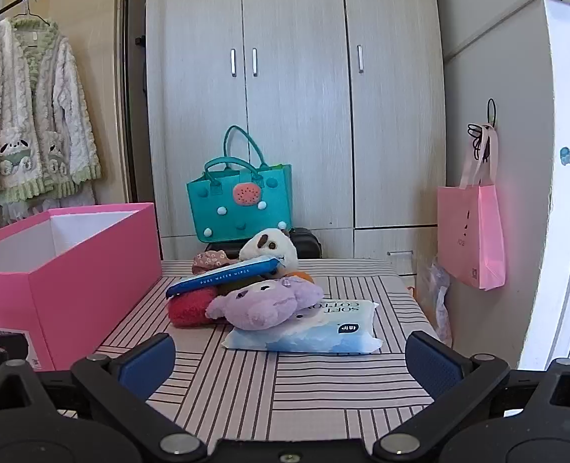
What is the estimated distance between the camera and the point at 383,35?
1144 mm

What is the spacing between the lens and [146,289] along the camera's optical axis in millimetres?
477

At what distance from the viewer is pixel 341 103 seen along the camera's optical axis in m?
1.209

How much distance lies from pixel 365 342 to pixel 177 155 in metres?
1.102

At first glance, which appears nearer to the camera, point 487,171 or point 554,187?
point 554,187

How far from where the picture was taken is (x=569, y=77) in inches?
21.65

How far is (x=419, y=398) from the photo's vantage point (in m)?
0.257

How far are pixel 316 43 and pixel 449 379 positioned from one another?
126.7cm

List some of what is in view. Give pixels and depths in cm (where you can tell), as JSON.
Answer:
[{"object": "purple plush", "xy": [268, 303], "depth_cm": 31.3}, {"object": "floral cloth", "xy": [210, 260]}, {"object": "light blue tissue pack", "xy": [312, 331], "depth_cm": 32.9}, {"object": "wardrobe", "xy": [292, 81], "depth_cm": 119.1}, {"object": "blue wipes pack", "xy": [226, 280], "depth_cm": 37.7}, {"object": "white plush", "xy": [270, 246]}]

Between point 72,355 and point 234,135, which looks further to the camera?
point 234,135

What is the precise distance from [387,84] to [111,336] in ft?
3.843

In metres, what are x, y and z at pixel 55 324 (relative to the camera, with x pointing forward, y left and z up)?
(0.272, 0.200, -0.078)

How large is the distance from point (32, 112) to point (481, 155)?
1.390m

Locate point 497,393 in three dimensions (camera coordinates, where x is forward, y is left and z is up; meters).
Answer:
(0.069, -0.049, -0.036)

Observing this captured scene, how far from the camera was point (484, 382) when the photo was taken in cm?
6.9

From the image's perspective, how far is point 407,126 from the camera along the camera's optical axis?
1.226 metres

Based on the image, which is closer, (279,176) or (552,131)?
(552,131)

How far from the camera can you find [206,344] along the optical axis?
0.354 meters
